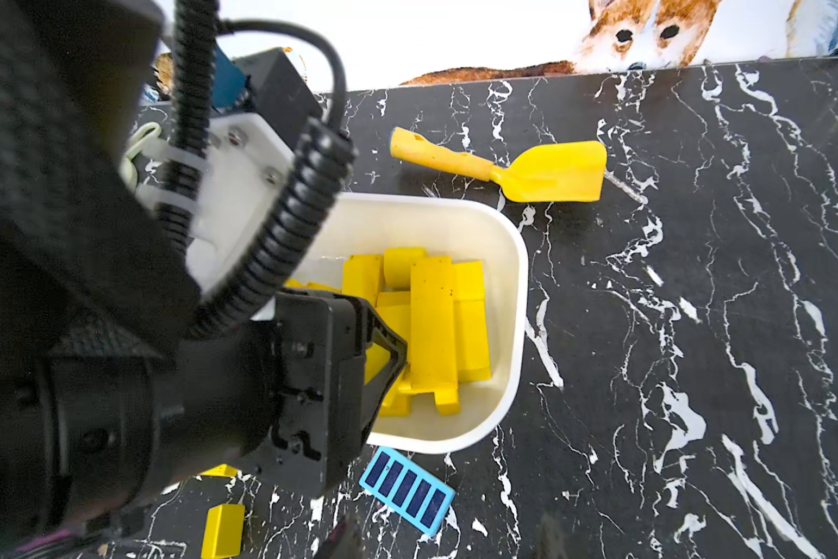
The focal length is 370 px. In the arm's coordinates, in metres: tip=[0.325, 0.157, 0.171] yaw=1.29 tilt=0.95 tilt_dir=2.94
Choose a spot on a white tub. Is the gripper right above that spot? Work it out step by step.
White tub: at (461, 230)
Going straight down, the gripper lands at: (478, 530)
Offset right in the image ≈ -0.006 m
Offset up in the image ≈ 0.188 m
Image right, in the arm's axes = (cos(yaw), sin(yaw)) = (cos(1.29), sin(1.29)) = (0.277, 0.961)
Image up, in the arm's axes = (-sin(yaw), cos(yaw)) = (-0.961, 0.277)
Move = offset right · image right + offset up · image up = -0.006 · (0.277, 0.961) + 0.188 · (-0.961, 0.277) = (-0.182, 0.046) m
Target = tip + move = (0.325, 0.157) + (-0.182, 0.046) = (0.143, 0.203) m
Length of the move = √((-0.182)² + 0.046²) = 0.188 m
Lined up (within 0.02 m)? 0.188 ≥ 0.02, so no
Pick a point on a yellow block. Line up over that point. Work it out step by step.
Yellow block: at (221, 542)
Going straight down, the gripper lands at: (478, 530)
Offset right in the image ≈ -0.163 m
Offset up in the image ≈ -0.009 m
Image right, in the arm's axes = (cos(yaw), sin(yaw)) = (cos(1.29), sin(1.29)) = (0.277, 0.961)
Image up, in the arm's axes = (-sin(yaw), cos(yaw)) = (-0.961, 0.277)
Move = offset right · image right + offset up · image up = -0.163 · (0.277, 0.961) + (-0.009) · (-0.961, 0.277) = (-0.037, -0.159) m
Target = tip + move = (0.325, 0.157) + (-0.037, -0.159) = (0.288, -0.002) m
Length of the move = √((-0.037)² + (-0.159)²) = 0.163 m
Already lined up (within 0.02 m)? 0.163 ≥ 0.02, so no
